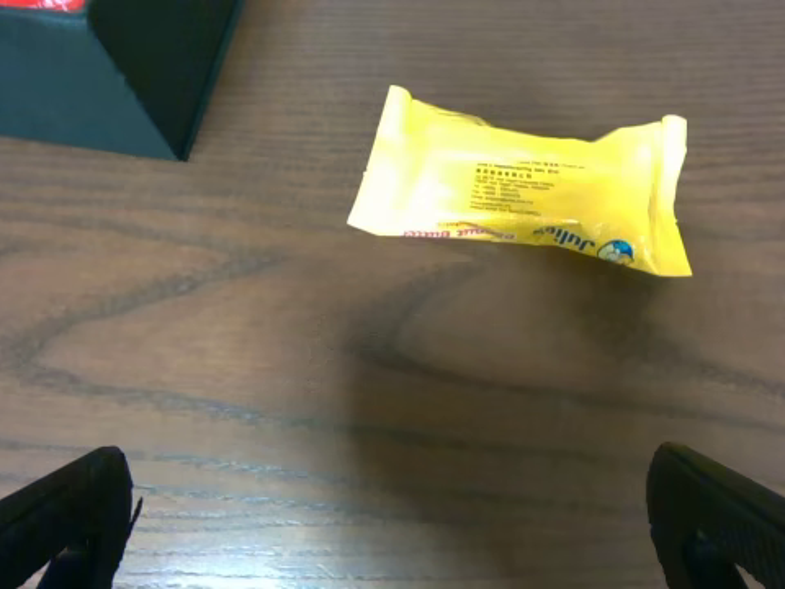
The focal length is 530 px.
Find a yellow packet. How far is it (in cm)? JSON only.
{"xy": [468, 180], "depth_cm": 20.3}
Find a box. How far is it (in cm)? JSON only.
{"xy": [79, 72], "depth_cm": 18.8}
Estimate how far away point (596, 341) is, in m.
0.204
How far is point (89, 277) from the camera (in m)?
0.216
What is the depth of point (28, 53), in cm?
18.2
